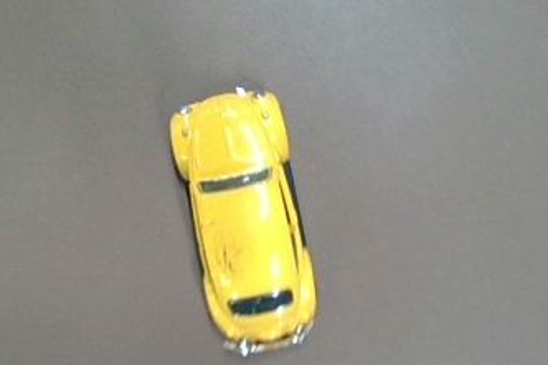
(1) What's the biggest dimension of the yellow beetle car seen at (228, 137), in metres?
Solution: That's around 0.106 metres.
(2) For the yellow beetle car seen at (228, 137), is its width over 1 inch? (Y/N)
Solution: Y
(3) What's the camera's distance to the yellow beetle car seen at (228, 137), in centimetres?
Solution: 24.6 centimetres, roughly.
